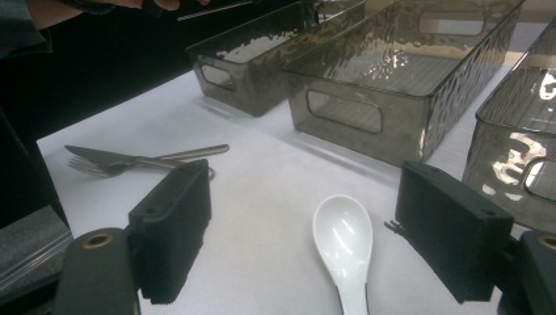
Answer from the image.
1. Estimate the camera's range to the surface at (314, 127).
31.5 centimeters, roughly.
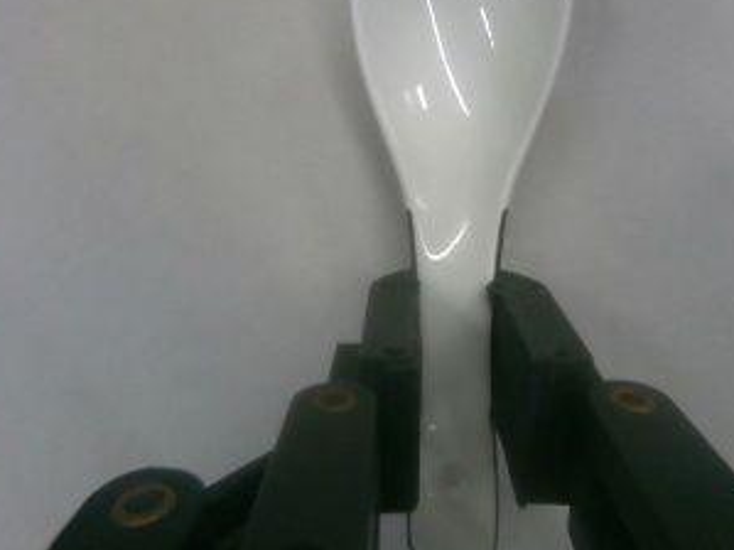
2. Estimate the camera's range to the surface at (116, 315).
12.3 centimeters, roughly.
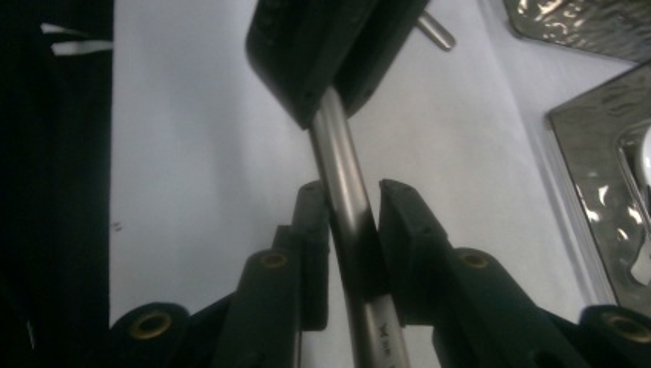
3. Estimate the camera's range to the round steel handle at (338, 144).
8.9 centimeters, roughly.
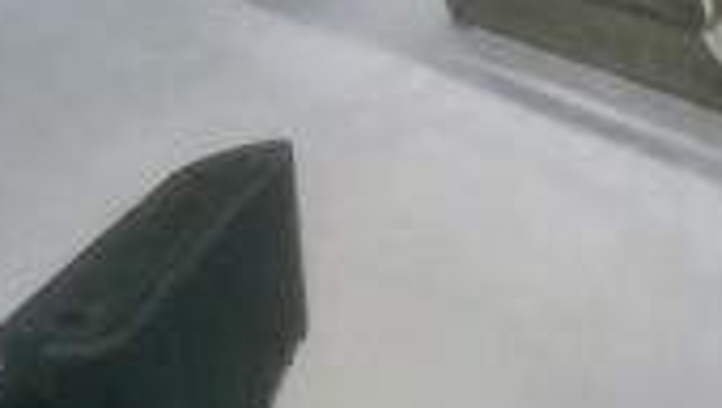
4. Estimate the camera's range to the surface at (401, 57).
32.7 centimeters, roughly.
